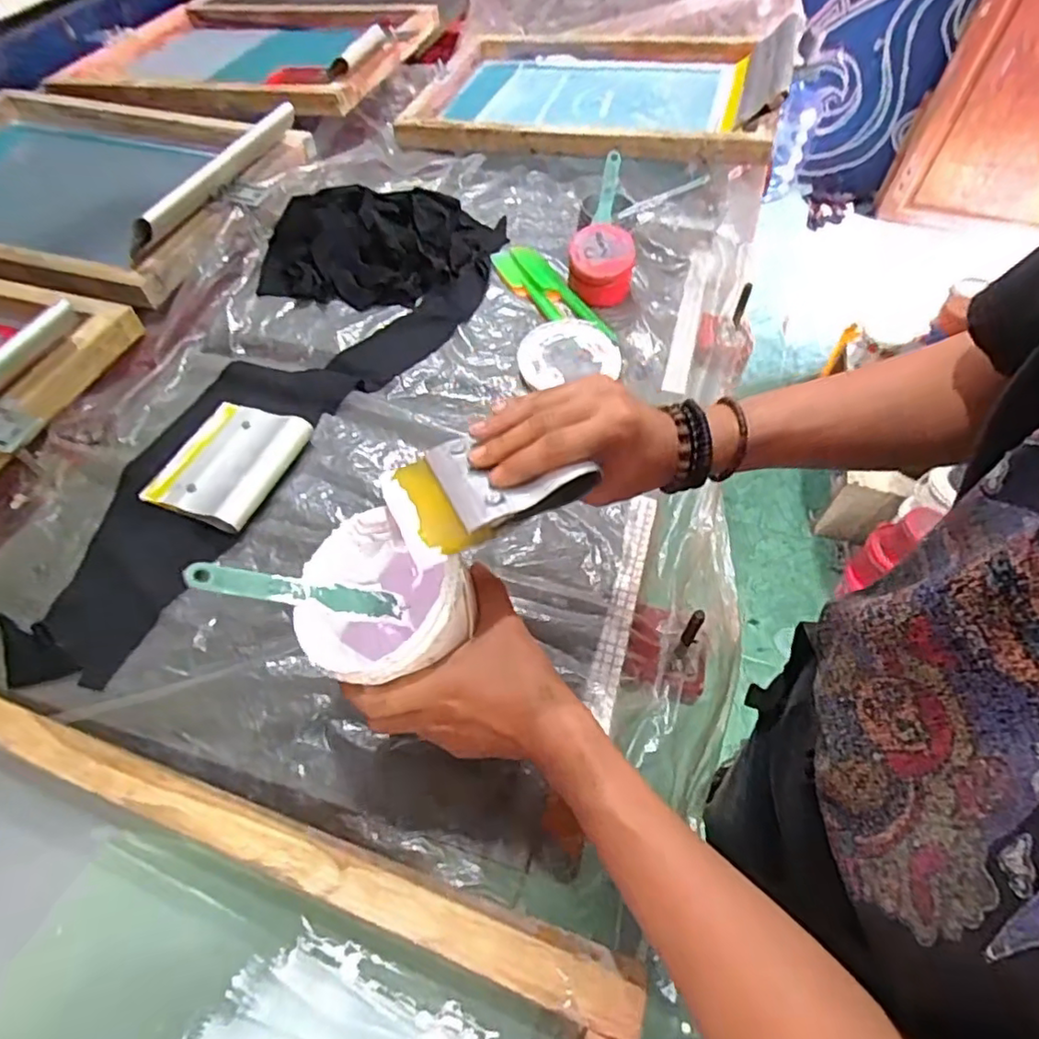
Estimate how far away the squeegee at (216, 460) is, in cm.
68.4
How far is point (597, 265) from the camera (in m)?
0.81
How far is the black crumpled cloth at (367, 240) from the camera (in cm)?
89.3
